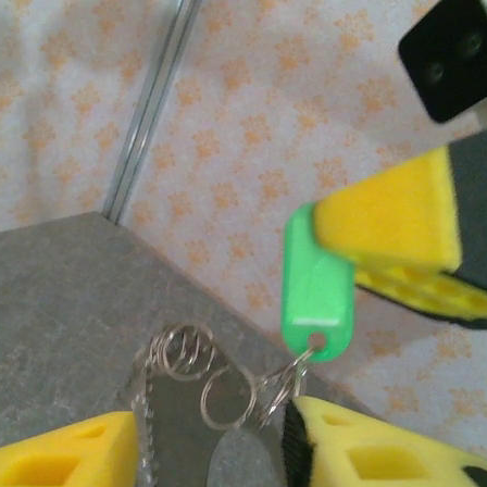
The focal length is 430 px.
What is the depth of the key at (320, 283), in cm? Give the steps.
Actual span ~ 2.2 cm
Edge pixels: (282, 283), (353, 283)
Span in pixels = 353 - 282 = 71 px
Depth = focal length * actual span / span in pixels = 430 * 2.2 / 71 = 13.3 cm
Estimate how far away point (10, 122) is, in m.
0.58
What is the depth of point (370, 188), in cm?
12.1
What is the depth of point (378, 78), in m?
0.59
